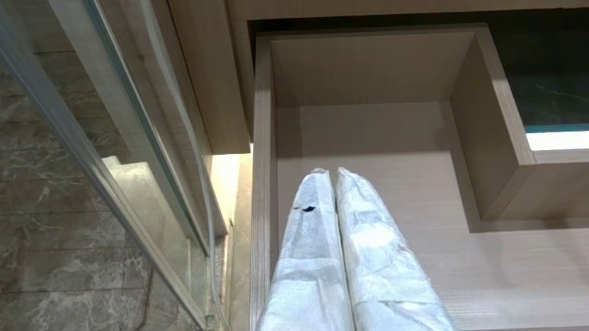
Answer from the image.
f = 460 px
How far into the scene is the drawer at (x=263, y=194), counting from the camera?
Approx. 45.1 cm.
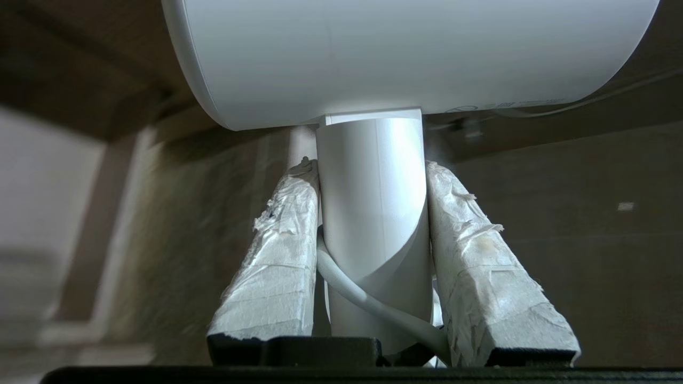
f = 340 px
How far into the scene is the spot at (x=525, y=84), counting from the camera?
Approx. 10.6 cm.
